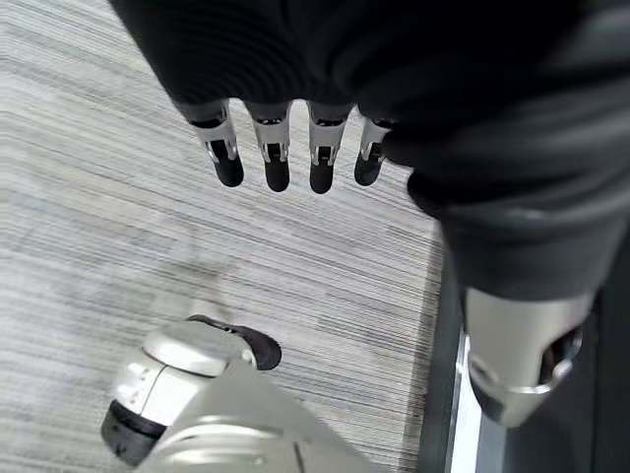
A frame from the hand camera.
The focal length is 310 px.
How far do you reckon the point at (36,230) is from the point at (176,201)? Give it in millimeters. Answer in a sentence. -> The real-world distance between the point at (36,230) and the point at (176,201) is approximately 220 millimeters.
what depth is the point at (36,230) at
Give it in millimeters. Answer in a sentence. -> Relative to the camera, the point at (36,230) sits at a depth of 508 millimeters.
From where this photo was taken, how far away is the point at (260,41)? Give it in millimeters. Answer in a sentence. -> In this image, the depth of the point at (260,41) is roughly 62 millimeters.
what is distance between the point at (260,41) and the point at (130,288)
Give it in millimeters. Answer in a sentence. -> Measured point to point, the point at (260,41) and the point at (130,288) are 582 millimeters apart.
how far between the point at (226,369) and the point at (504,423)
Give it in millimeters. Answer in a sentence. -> The real-world distance between the point at (226,369) and the point at (504,423) is approximately 184 millimeters.
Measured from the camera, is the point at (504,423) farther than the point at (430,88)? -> Yes.
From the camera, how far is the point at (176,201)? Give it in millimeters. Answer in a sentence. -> The photo places the point at (176,201) at a depth of 582 millimeters.
